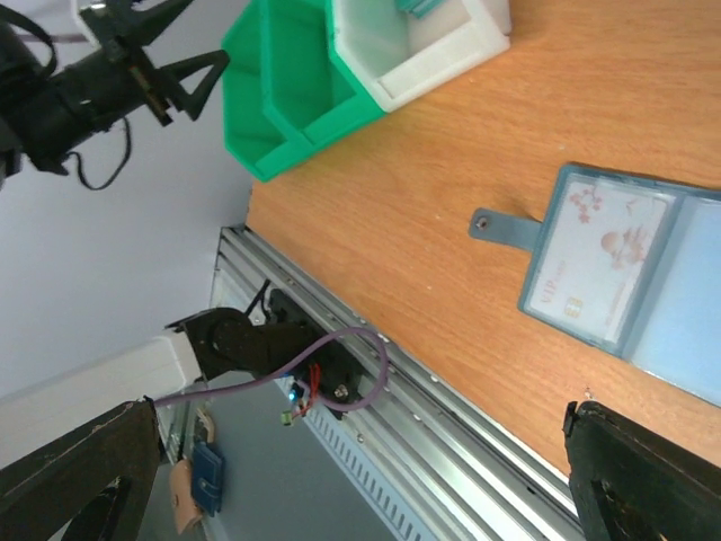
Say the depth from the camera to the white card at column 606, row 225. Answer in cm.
The z-distance from the camera to the white card at column 606, row 225 is 25.9 cm.
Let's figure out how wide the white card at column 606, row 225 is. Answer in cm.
From the image, the width of the white card at column 606, row 225 is estimated at 5.6 cm.
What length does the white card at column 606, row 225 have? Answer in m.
Tip to tip, the white card at column 606, row 225 measures about 0.092 m.
